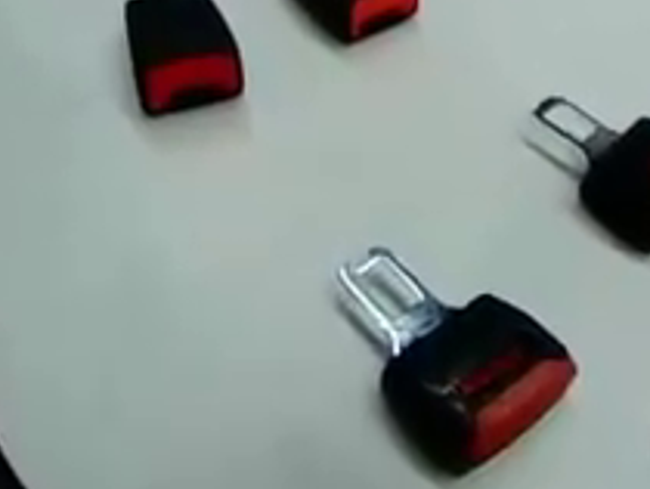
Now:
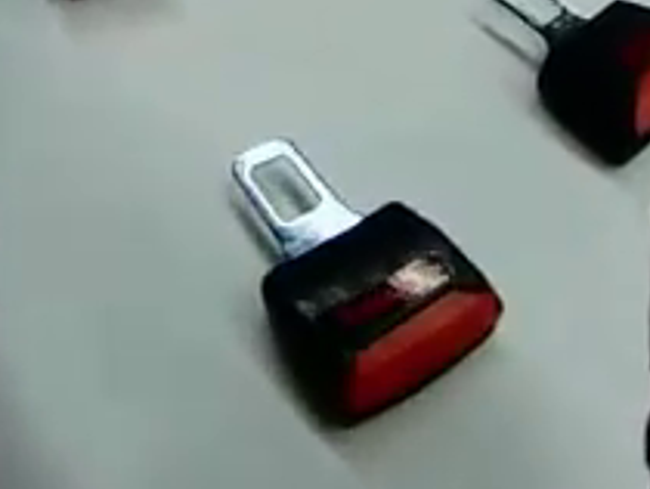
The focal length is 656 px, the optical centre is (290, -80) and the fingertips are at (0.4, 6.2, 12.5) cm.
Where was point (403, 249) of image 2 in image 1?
[499, 330]
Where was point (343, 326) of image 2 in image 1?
[464, 396]
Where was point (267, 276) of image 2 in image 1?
[387, 363]
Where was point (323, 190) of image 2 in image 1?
[417, 289]
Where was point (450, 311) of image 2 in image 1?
[542, 376]
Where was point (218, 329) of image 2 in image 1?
[333, 411]
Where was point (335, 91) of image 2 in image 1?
[410, 203]
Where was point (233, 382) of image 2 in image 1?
[350, 453]
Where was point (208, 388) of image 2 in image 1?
[335, 459]
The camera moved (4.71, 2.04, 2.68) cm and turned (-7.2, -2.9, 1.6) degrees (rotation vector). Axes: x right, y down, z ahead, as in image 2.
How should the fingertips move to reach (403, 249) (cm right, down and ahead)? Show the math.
Match in image 1: (499, 330)
Lens distortion: too large to triangulate
Estimated depth ~ 14.6 cm
Right of the camera ~ 2.8 cm
Down from the camera ~ 8.1 cm
Offset = (right, down, depth) - fingertips = (2.8, 8.1, 14.6) - (0.4, 6.2, 12.5) = (2.4, 1.9, 2.1) cm
Is that point where the fingertips would close? no
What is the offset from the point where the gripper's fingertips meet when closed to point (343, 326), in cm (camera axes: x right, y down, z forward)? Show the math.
Match in image 1: (464, 396)
Lens distortion: too large to triangulate
Estimated depth ~ 12.9 cm
Right of the camera ~ 1.2 cm
Down from the camera ~ 9.3 cm
Offset = (right, down, depth) - fingertips = (1.2, 9.3, 12.9) - (0.4, 6.2, 12.5) = (0.8, 3.1, 0.4) cm
Is that point where the fingertips would close? no
